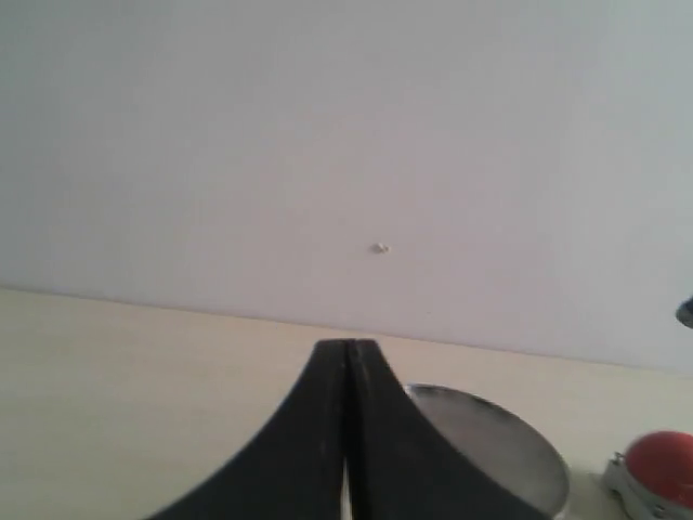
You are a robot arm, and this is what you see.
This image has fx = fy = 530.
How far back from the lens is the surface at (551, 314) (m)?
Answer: 0.750
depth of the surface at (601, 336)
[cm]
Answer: 77.0
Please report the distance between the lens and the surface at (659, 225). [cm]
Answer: 72.0
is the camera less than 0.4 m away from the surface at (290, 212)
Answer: No.
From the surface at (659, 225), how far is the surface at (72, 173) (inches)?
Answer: 29.4
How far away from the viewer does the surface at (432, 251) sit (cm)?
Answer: 70.2
